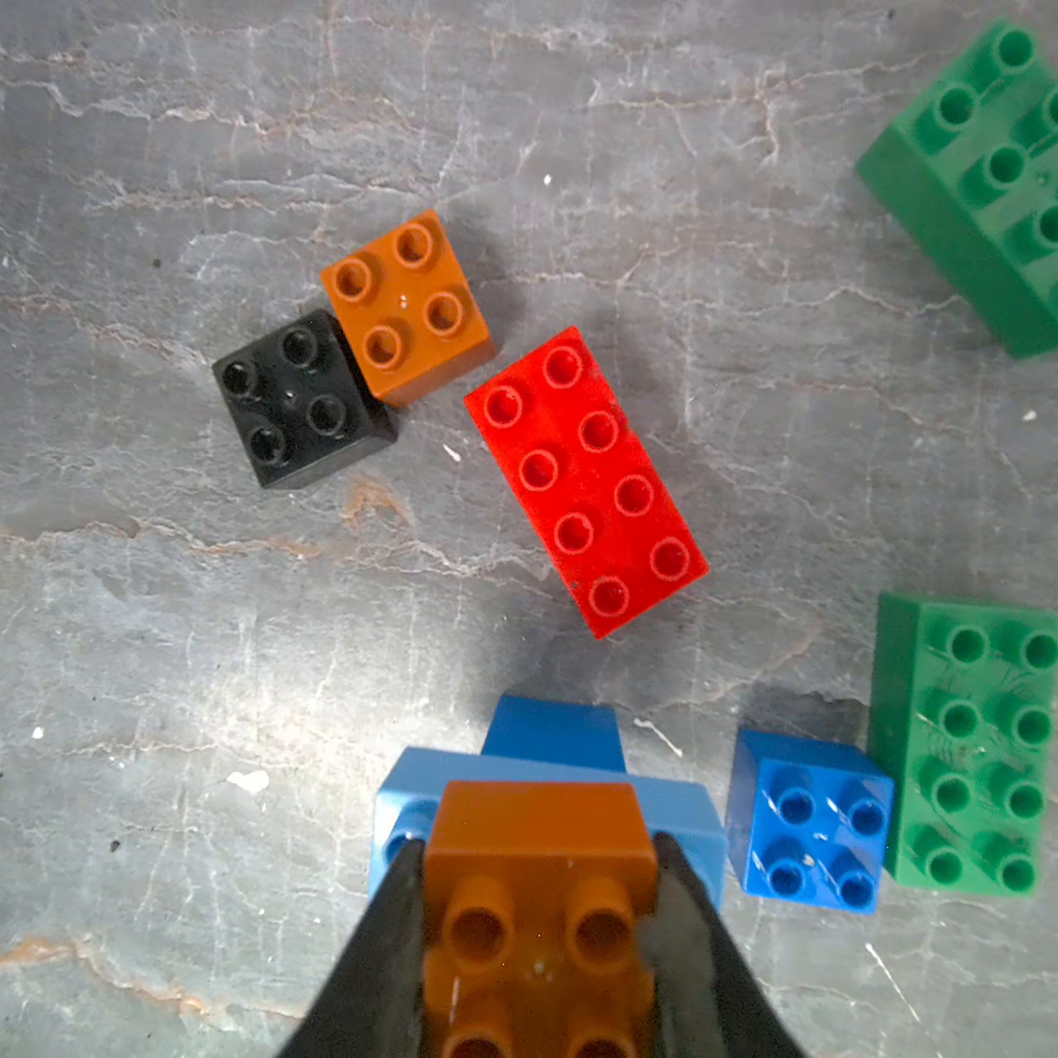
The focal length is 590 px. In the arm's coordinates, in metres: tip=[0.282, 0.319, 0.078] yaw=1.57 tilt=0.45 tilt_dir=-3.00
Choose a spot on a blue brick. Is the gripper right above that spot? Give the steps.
Blue brick: at (549, 727)
Going straight down, the gripper lands at: (541, 864)
Error right in the image ~ -0.001 m
Error up in the image ~ 0.004 m
Image right, in the arm's axes = (cos(yaw), sin(yaw)) = (cos(1.57), sin(1.57)) = (0.001, 1.000)
Image up, in the arm's axes = (-sin(yaw), cos(yaw)) = (-1.000, 0.001)
Move = error right * image right + error up * image up = -0.001 * (0.001, 1.000) + 0.004 * (-1.000, 0.001) = (-0.004, -0.001) m
Target = tip + move = (0.282, 0.319) + (-0.004, -0.001) = (0.278, 0.318) m
Length of the move = sqrt((-0.004)**2 + (-0.001)**2) = 0.004 m
Lined up (within 0.02 m)? 0.004 < 0.02, so yes
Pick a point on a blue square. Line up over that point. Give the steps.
Blue square: at (812, 821)
Going straight down, the gripper lands at: (541, 864)
Error right in the image ~ 0.060 m
Error up in the image ~ -0.013 m (measured in the arm's xy plane; from this camera angle, the point appears above the landing spot)
Image right, in the arm's axes = (cos(yaw), sin(yaw)) = (cos(1.57), sin(1.57)) = (0.001, 1.000)
Image up, in the arm's axes = (-sin(yaw), cos(yaw)) = (-1.000, 0.001)
Move = error right * image right + error up * image up = 0.060 * (0.001, 1.000) + (-0.013) * (-1.000, 0.001) = (0.013, 0.060) m
Target = tip + move = (0.282, 0.319) + (0.013, 0.060) = (0.295, 0.379) m
Length of the move = sqrt(0.013**2 + 0.060**2) = 0.061 m
Already lined up (within 0.02 m)? 0.061 >= 0.02, so no
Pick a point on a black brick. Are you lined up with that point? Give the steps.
Black brick: at (294, 402)
Going straight down, the gripper lands at: (541, 864)
Error right in the image ~ -0.063 m
Error up in the image ~ 0.078 m
Image right, in the arm's axes = (cos(yaw), sin(yaw)) = (cos(1.57), sin(1.57)) = (0.001, 1.000)
Image up, in the arm's axes = (-sin(yaw), cos(yaw)) = (-1.000, 0.001)
Move = error right * image right + error up * image up = -0.063 * (0.001, 1.000) + 0.078 * (-1.000, 0.001) = (-0.078, -0.063) m
Target = tip + move = (0.282, 0.319) + (-0.078, -0.063) = (0.204, 0.256) m
Length of the move = sqrt((-0.078)**2 + (-0.063)**2) = 0.100 m
Lined up (within 0.02 m)? 0.100 >= 0.02, so no
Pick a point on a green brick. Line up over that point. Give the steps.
Green brick: at (972, 742)
Going straight down, the gripper lands at: (541, 864)
Error right in the image ~ 0.098 m
Error up in the image ~ 0.003 m
Image right, in the arm's axes = (cos(yaw), sin(yaw)) = (cos(1.57), sin(1.57)) = (0.001, 1.000)
Image up, in the arm's axes = (-sin(yaw), cos(yaw)) = (-1.000, 0.001)
Move = error right * image right + error up * image up = 0.098 * (0.001, 1.000) + 0.003 * (-1.000, 0.001) = (-0.003, 0.098) m
Target = tip + move = (0.282, 0.319) + (-0.003, 0.098) = (0.279, 0.417) m
Length of the move = sqrt((-0.003)**2 + 0.098**2) = 0.098 m
Already lined up (within 0.02 m)? 0.098 >= 0.02, so no
